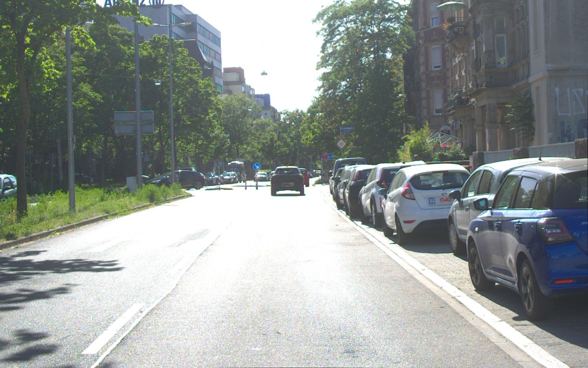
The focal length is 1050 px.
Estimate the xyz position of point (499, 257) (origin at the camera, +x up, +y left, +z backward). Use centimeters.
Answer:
(-86, -232, -1175)

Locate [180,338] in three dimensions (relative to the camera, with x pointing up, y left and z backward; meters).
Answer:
(-1.37, 0.97, -9.18)

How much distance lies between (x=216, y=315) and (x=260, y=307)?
709 mm

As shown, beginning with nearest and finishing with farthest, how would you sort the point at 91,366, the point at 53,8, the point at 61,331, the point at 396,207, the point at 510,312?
the point at 91,366 → the point at 61,331 → the point at 510,312 → the point at 396,207 → the point at 53,8

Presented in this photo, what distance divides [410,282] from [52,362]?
6486mm

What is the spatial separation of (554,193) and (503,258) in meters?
1.83

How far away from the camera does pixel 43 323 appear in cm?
1001

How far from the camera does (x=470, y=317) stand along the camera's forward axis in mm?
10565

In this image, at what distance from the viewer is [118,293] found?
12.4m

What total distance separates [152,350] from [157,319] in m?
1.57

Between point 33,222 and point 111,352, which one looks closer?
point 111,352

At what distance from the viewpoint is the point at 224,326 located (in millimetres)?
9874

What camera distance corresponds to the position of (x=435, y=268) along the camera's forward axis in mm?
15098

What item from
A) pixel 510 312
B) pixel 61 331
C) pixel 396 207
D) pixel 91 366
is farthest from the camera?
pixel 396 207

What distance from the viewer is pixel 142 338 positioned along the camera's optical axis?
926 centimetres

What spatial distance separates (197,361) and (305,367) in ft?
2.80

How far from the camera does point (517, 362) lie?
26.6ft

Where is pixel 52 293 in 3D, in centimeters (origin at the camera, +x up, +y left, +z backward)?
(-132, 283, -1238)

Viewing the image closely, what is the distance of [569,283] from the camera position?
9.55 m

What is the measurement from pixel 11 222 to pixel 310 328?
47.0ft

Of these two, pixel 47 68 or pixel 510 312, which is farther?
pixel 47 68

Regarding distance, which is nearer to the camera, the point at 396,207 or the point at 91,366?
the point at 91,366

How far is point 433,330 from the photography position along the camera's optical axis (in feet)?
31.7
